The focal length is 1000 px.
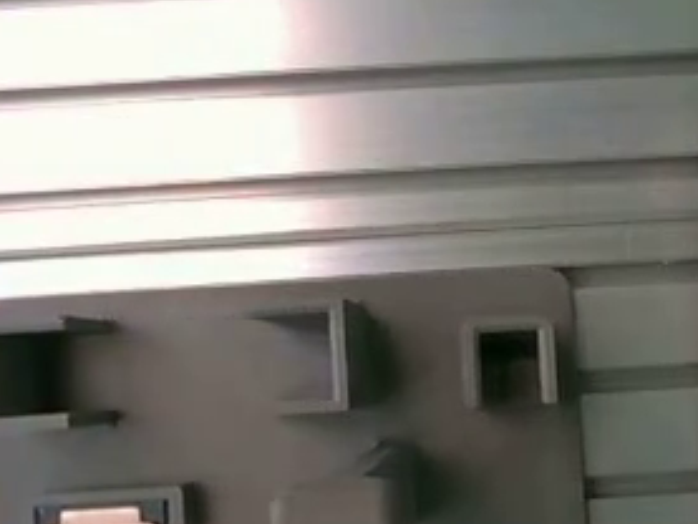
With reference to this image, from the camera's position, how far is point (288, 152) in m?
0.391

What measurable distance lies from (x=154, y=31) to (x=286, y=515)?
0.232 meters

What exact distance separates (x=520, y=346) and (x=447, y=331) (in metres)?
0.033

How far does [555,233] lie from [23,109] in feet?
0.684

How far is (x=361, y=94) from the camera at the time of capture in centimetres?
38.9

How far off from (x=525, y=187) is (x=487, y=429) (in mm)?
92

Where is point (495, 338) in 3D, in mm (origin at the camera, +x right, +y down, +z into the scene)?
(50, 26, 337)

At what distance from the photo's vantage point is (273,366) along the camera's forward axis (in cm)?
37.7

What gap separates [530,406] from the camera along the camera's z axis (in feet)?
1.187

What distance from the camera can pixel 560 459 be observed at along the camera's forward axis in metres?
0.359

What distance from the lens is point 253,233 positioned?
39.1 cm

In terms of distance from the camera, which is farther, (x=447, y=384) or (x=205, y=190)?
(x=205, y=190)

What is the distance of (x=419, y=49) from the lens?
387mm

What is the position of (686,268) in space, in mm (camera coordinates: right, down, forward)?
(127, 2, 365)

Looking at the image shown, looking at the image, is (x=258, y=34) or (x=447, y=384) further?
(x=258, y=34)

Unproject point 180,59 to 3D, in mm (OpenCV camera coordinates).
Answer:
(-62, -76, 401)

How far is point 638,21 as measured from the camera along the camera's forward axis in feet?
1.232

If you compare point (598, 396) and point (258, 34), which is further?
point (258, 34)

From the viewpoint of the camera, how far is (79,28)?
0.409 m

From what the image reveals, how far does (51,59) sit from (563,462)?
0.247m
